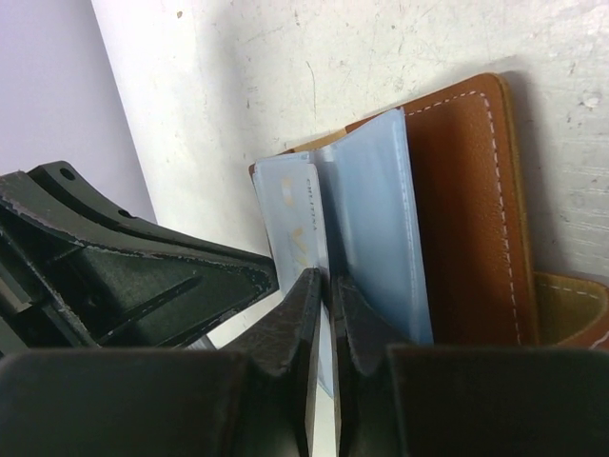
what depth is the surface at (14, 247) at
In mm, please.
170 millimeters

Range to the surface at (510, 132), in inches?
3.1 inches

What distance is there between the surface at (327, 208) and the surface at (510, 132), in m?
0.067 meters

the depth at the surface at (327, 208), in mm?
136 millimeters

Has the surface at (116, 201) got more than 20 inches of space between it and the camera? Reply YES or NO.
YES

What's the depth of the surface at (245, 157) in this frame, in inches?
9.1 inches

